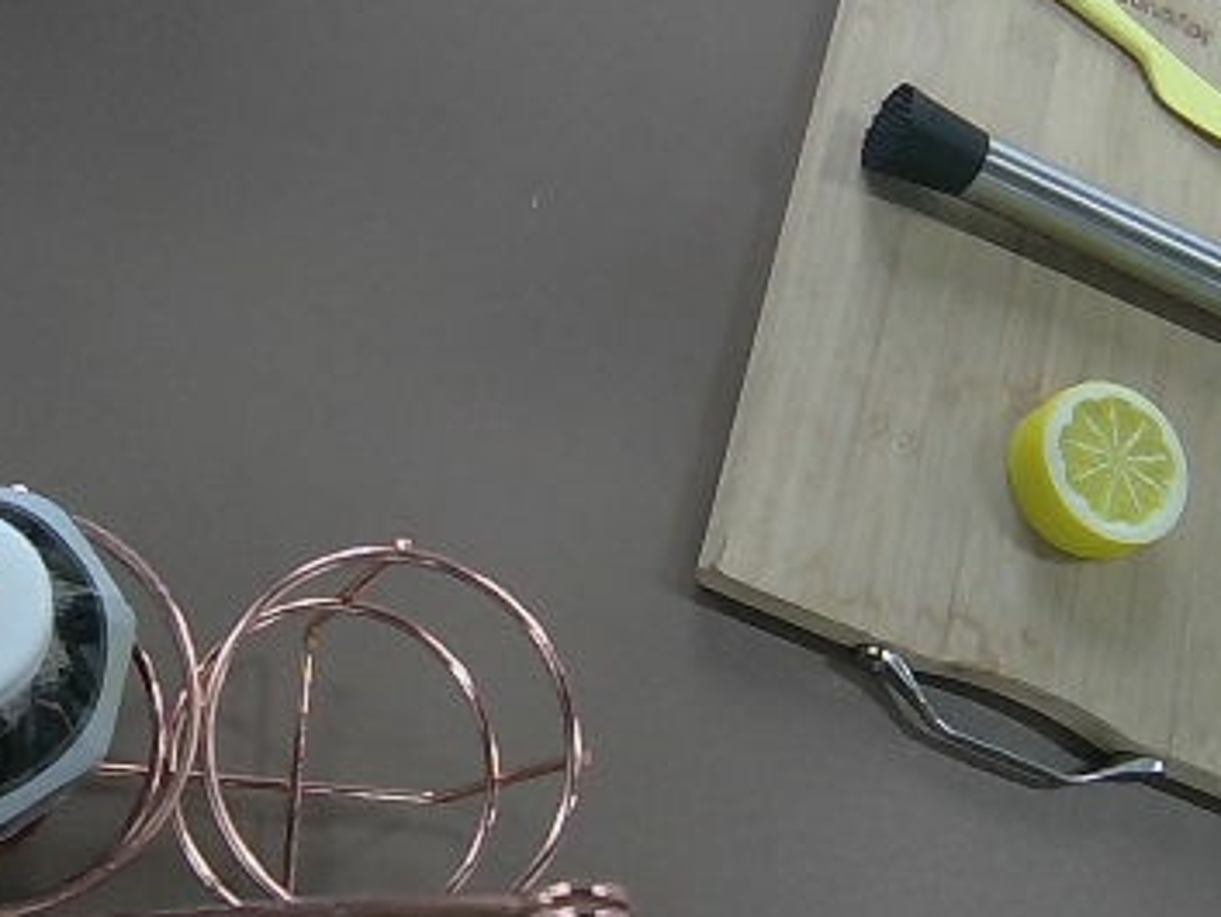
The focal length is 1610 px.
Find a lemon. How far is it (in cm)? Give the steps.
Location: (1094, 458)
Edges: (1059, 393), (1136, 547)
Span in pixels = √((1136 − 1059)² + (547 − 393)²) = 172 px
Actual span ≈ 5.8 cm
Depth = focal length × actual span / span in pixels = 1610 × 5.8 / 172 = 54.3 cm
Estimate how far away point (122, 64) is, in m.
0.527
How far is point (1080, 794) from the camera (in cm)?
54.9
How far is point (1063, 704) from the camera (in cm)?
54.3
